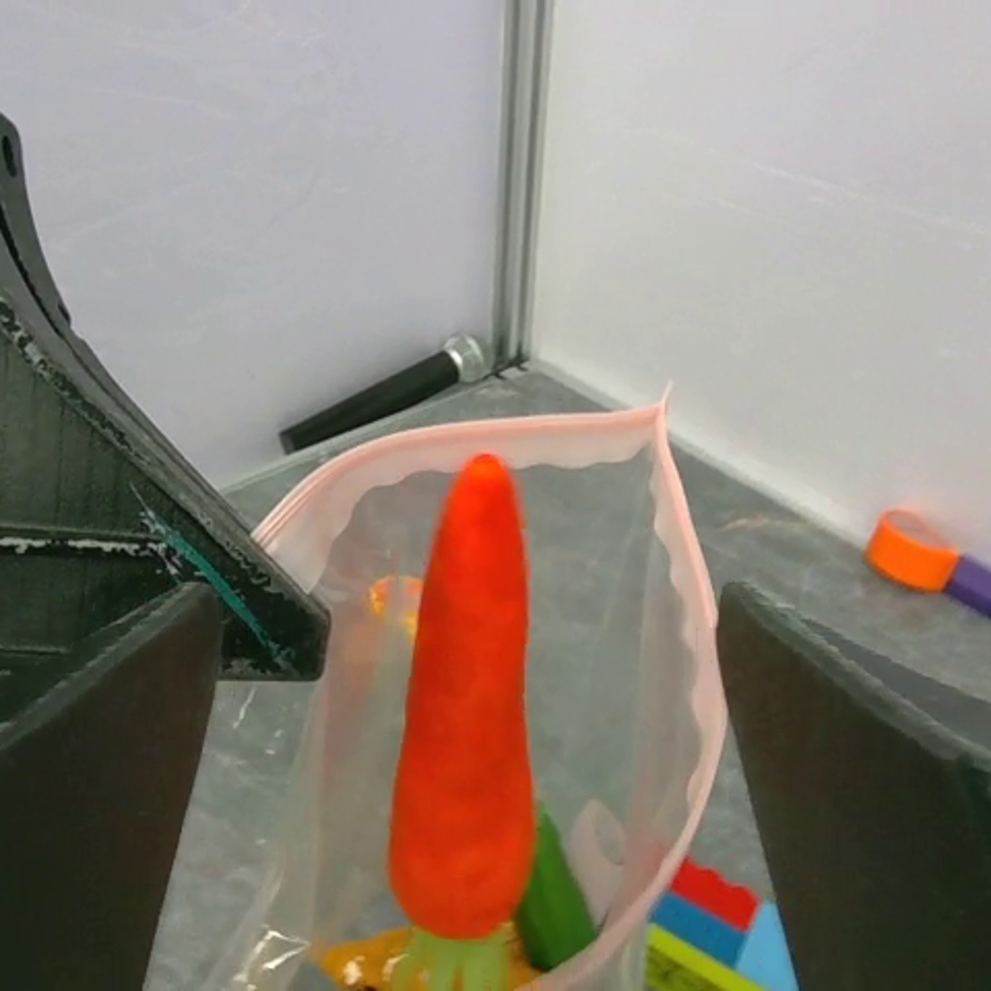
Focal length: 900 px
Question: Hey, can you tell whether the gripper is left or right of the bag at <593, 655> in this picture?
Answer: Left.

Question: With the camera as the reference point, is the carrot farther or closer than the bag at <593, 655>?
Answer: Closer.

